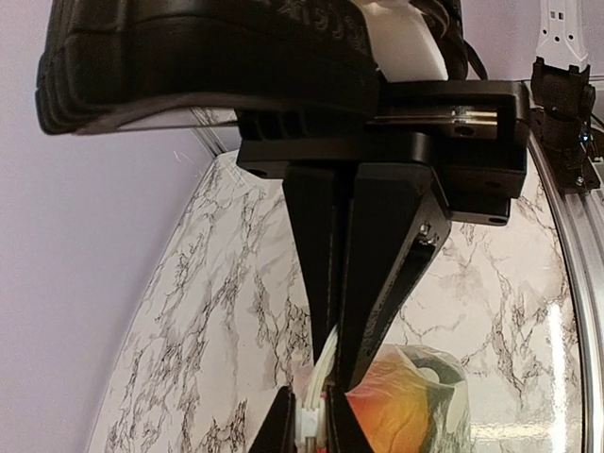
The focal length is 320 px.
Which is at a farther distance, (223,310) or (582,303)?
(223,310)

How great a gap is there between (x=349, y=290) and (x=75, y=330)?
0.59m

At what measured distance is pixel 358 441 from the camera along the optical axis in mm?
62

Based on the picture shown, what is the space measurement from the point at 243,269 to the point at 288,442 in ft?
1.46

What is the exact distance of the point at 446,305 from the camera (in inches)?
12.99

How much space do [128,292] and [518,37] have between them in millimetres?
918

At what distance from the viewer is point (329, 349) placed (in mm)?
97

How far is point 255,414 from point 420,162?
36.9cm

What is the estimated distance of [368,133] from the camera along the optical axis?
0.283 ft

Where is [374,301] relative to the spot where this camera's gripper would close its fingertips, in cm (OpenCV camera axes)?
(1.8, -3.3, -0.2)

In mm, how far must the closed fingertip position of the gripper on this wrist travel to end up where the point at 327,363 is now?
13

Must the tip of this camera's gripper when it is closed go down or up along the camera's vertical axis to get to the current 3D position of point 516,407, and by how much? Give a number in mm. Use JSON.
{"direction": "down", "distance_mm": 115}

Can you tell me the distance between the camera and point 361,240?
8.8 centimetres

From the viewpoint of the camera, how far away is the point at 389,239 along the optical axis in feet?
0.28

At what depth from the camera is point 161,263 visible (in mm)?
621

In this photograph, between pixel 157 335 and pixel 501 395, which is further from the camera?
pixel 157 335

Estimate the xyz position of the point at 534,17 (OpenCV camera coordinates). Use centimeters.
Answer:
(41.6, -39.5, 38.8)

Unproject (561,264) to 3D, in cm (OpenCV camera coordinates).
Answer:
(29.2, 3.7, 28.7)

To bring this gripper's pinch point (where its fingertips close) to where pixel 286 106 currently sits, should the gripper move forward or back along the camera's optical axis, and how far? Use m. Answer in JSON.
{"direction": "back", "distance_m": 0.051}

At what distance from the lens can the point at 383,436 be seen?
0.385ft

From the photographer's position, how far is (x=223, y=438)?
0.34 m

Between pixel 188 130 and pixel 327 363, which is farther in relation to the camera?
pixel 188 130

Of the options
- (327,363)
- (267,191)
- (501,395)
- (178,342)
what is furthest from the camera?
(267,191)

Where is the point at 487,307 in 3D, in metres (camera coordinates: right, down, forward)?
(0.197, 0.082, 0.306)

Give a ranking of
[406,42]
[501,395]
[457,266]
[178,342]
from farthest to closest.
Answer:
1. [178,342]
2. [457,266]
3. [501,395]
4. [406,42]

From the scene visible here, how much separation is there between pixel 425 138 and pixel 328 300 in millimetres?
56

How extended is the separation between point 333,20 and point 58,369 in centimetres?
64.5
